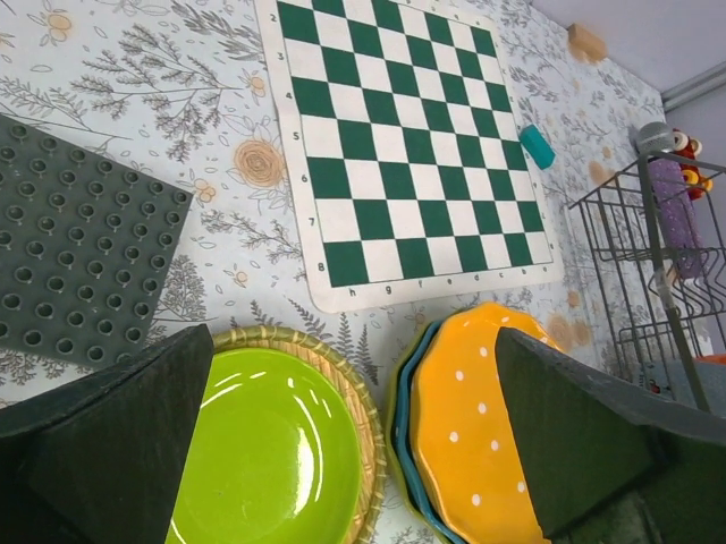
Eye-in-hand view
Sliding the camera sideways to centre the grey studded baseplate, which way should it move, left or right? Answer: Left.
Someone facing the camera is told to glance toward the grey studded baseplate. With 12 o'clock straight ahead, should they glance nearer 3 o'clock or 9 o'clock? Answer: 3 o'clock.
